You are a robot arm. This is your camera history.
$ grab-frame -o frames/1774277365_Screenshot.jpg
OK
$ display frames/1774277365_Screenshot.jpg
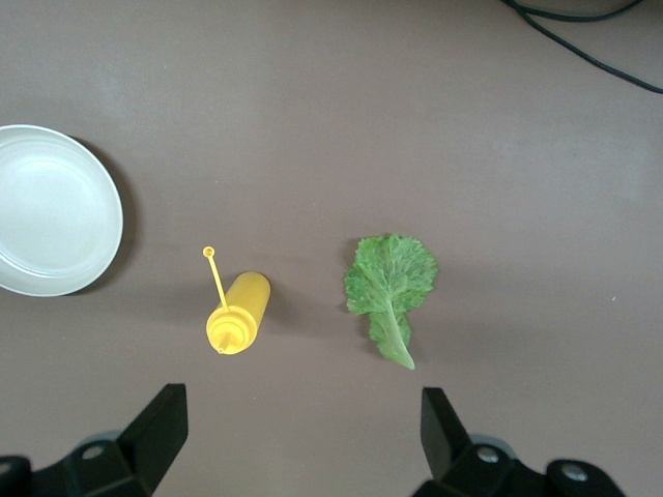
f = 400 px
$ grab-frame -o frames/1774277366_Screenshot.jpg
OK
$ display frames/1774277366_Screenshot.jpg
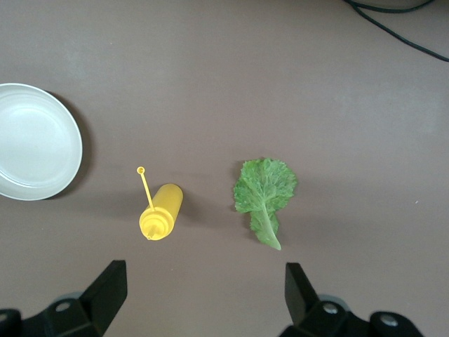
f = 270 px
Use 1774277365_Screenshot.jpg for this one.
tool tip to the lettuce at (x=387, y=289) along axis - 336 millimetres.
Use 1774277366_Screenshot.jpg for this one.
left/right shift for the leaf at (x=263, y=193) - 82 millimetres right.
